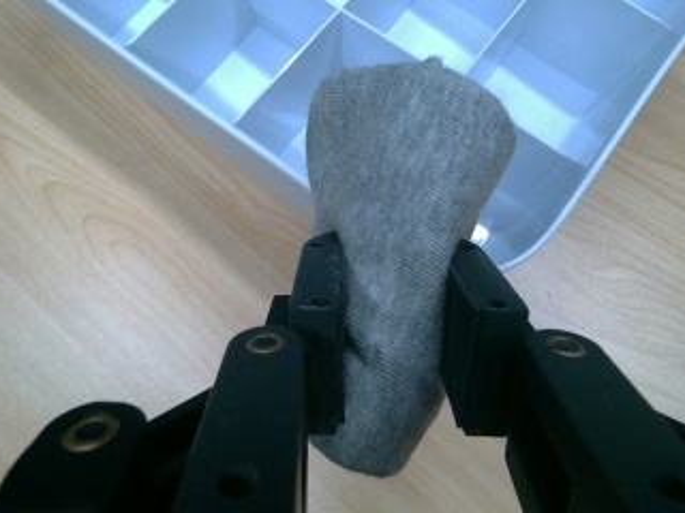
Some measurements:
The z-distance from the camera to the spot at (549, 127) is 24.6cm.
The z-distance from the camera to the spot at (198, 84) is 25.3cm.
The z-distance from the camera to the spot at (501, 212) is 22.4cm.
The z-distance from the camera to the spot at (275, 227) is 23.9cm.
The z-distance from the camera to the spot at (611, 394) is 6.0cm.
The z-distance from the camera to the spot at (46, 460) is 5.4cm.
